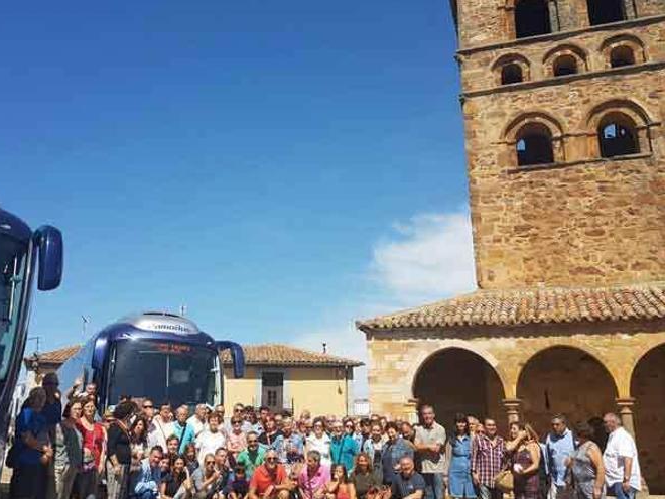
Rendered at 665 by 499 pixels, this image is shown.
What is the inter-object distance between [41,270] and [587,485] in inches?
282

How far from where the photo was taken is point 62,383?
14.3 meters

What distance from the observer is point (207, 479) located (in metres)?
7.70

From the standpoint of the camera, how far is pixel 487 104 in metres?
17.5

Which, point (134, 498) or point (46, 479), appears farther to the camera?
point (134, 498)

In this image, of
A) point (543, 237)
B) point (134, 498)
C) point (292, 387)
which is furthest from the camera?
point (292, 387)

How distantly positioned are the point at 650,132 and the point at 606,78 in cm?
208

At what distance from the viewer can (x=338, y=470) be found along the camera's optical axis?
25.5ft

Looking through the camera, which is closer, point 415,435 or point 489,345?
point 415,435

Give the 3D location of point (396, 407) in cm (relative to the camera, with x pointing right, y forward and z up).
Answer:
(148, 1313, -368)

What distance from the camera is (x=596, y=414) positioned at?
45.5 feet

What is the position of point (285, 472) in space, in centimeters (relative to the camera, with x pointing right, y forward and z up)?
(-67, 789, -315)

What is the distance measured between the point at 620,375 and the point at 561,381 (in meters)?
2.00

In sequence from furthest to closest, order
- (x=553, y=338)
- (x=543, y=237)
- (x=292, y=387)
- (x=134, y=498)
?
(x=292, y=387) → (x=543, y=237) → (x=553, y=338) → (x=134, y=498)

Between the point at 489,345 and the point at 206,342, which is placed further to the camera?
the point at 489,345

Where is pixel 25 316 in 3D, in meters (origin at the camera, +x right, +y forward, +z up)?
(-2.85, 5.06, -0.62)

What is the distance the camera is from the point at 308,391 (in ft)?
89.6

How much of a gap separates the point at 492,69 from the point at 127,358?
46.6 feet

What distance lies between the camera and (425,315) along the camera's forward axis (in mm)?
13897

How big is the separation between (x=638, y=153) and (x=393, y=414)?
1003 cm

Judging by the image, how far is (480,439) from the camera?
8344mm

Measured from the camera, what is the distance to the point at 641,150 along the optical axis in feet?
52.6

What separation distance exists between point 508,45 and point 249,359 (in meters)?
17.6
